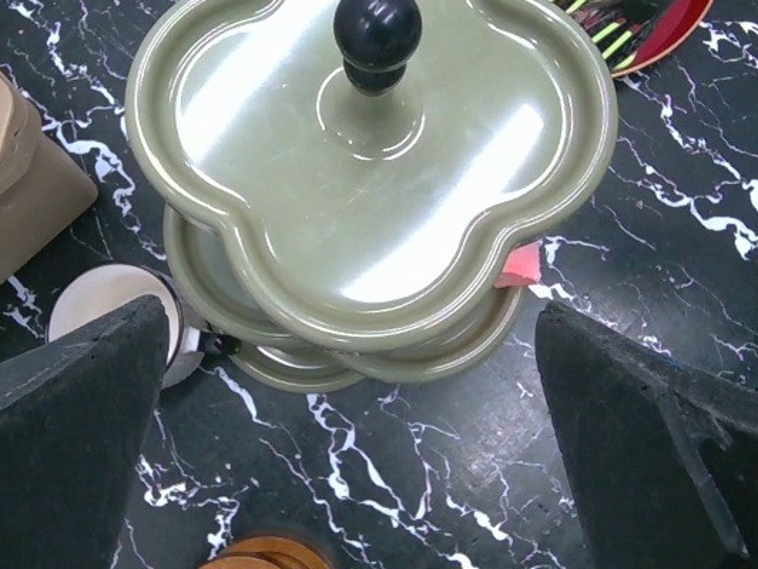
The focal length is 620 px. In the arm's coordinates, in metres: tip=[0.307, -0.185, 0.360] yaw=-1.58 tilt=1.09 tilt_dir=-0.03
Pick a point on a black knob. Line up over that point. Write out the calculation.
Black knob: pixel (376, 20)
Spot straight below the gripper: (344, 327)
Error right in the picture: about 0.009 m
Error up in the picture: about 0.093 m
Picture right, in the arm's axes = (cos(yaw), sin(yaw)) = (cos(-1.58), sin(-1.58)) = (-0.009, -1.000)
Picture up, in the arm's axes = (-sin(yaw), cos(yaw)) = (1.000, -0.009)
Move = error right * picture right + error up * picture up = 0.009 * (-0.009, -1.000) + 0.093 * (1.000, -0.009) = (0.093, -0.010) m
New position = tip + move = (0.307, -0.185) + (0.093, -0.010) = (0.400, -0.195) m
Distance to move = sqrt(0.093^2 + (-0.010)^2) = 0.094 m
Lined up before moving (within 0.02 m)? 0.094 >= 0.02, so no
